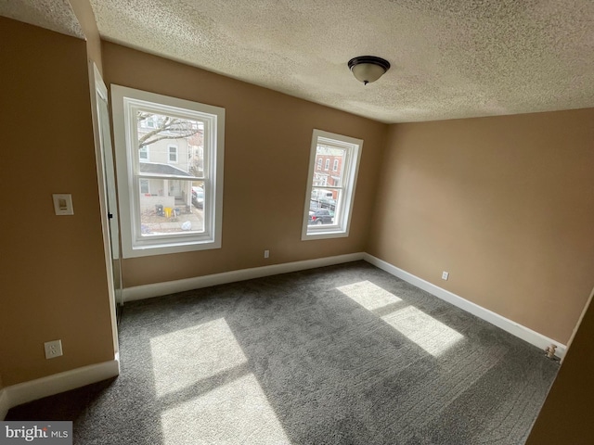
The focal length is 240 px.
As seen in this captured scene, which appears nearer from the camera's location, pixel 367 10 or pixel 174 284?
pixel 367 10

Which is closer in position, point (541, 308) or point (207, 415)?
point (207, 415)

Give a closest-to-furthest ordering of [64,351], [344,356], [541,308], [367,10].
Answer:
[367,10]
[64,351]
[344,356]
[541,308]

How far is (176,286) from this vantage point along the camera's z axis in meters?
2.73

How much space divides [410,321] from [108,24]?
12.3ft

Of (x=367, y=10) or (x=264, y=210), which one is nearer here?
(x=367, y=10)

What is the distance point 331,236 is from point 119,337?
292 cm

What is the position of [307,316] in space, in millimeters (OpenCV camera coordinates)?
(115, 1013, 2547)

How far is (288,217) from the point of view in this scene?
3.35 m

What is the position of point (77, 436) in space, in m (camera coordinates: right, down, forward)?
(-1.20, 1.17, 1.29)

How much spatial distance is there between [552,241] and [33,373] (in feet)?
14.1

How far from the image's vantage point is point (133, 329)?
2125 millimetres

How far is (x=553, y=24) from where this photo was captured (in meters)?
1.16

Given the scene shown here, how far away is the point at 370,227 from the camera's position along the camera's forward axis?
168 inches

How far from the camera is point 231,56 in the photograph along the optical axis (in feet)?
6.54

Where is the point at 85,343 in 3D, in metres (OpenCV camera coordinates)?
(-1.39, 0.80, 1.56)

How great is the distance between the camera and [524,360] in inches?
87.8

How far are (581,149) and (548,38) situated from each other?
1.59 meters

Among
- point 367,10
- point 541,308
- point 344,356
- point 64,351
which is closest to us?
point 367,10

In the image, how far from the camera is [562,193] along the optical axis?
7.50 ft

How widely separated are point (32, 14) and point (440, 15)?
75.8 inches

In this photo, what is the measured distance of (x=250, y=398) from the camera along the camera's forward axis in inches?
63.1

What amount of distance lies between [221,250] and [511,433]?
2.91m
